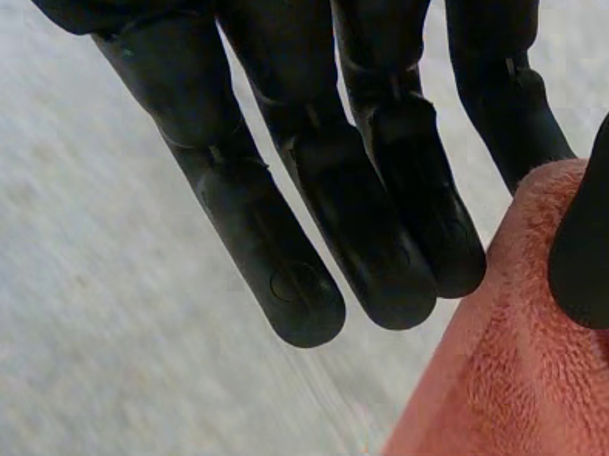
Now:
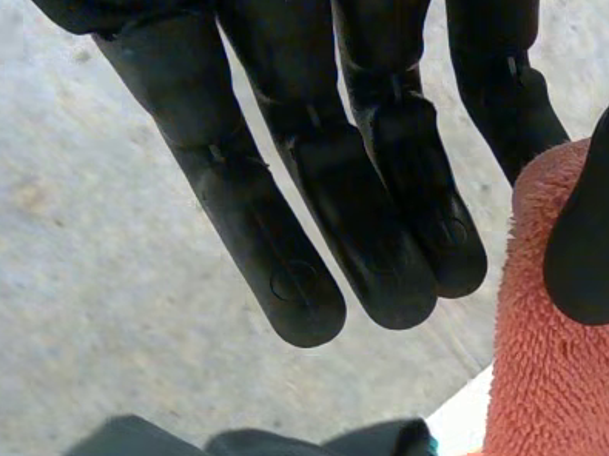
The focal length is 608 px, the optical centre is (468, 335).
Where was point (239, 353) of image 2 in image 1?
[105, 447]
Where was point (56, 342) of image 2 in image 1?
out of view
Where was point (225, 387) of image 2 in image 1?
out of view
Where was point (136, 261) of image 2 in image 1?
out of view
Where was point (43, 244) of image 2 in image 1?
out of view
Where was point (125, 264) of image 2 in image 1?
out of view
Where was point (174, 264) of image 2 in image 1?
[41, 340]
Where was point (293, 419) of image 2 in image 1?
out of view
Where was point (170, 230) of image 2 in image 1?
[41, 302]
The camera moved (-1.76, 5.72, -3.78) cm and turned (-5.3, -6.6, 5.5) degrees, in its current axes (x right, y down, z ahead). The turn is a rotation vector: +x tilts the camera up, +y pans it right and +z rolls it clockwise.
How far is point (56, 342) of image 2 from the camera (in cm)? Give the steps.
In image 1: out of view, so can't triangulate
Depth by eye ≈ 55.8 cm
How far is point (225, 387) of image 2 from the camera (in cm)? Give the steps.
In image 1: out of view, so can't triangulate
Depth by eye ≈ 60.9 cm
